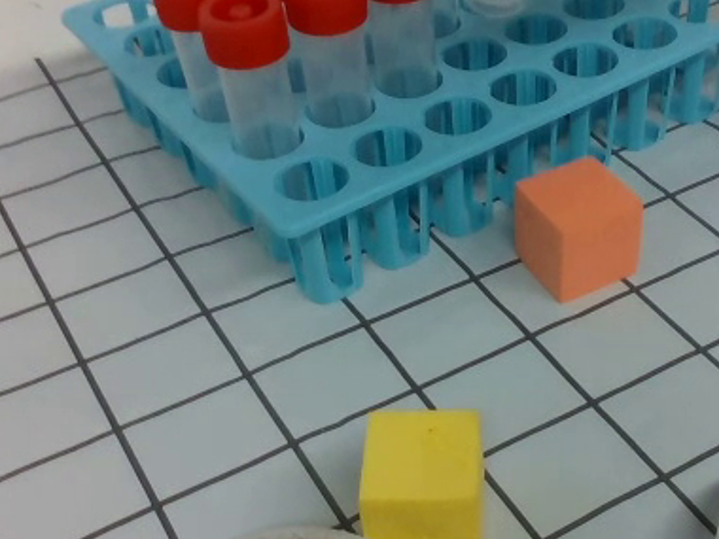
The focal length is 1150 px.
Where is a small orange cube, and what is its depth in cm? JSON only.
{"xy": [579, 220], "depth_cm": 41.0}
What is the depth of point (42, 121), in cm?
53.0
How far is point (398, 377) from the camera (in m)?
0.403
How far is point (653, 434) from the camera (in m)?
0.381
